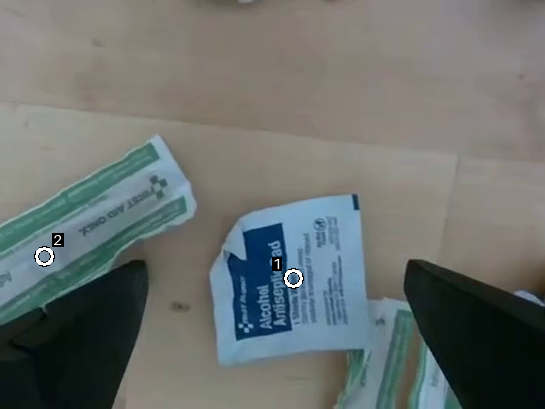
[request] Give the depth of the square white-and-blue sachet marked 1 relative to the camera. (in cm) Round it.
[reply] 11 cm
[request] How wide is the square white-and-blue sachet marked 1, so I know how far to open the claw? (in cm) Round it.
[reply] 5 cm
